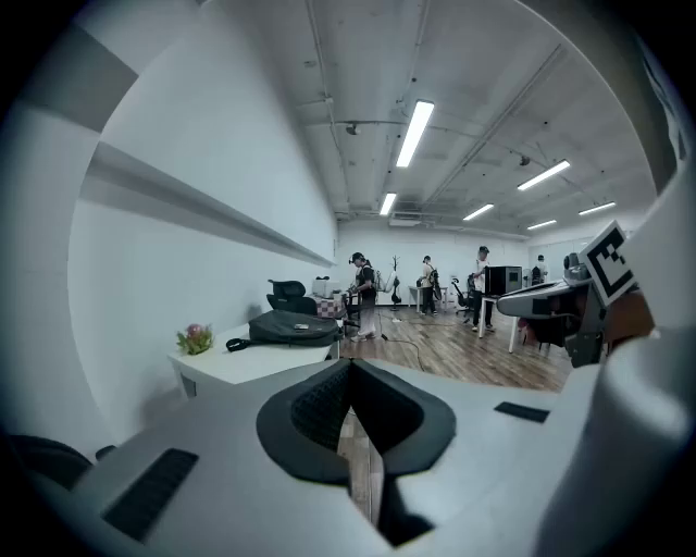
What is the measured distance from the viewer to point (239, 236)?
110.0 centimetres

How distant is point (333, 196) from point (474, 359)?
4429 millimetres

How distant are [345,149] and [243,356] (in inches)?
128.81

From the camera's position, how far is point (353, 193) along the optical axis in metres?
4.023

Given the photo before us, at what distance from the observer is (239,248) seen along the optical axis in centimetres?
110.7

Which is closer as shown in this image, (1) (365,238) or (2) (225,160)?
(2) (225,160)

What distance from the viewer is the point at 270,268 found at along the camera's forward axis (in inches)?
62.82

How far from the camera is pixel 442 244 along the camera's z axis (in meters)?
5.263

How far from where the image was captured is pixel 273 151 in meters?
1.211

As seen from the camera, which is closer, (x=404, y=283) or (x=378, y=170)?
(x=378, y=170)

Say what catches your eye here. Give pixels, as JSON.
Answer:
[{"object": "bag", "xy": [290, 327]}]

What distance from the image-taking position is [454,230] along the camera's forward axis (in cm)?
528.5

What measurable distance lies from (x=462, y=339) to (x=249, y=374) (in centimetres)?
306.1

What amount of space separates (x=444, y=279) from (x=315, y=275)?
170.01 inches

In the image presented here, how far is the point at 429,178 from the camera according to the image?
133.95 inches

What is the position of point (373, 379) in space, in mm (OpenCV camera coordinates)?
(14, 55, 81)

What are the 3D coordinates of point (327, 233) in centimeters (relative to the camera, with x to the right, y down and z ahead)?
(-49.6, -110.7, 387.4)

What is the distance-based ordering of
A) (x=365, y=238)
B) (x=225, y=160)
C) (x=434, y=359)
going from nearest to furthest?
(x=225, y=160)
(x=434, y=359)
(x=365, y=238)
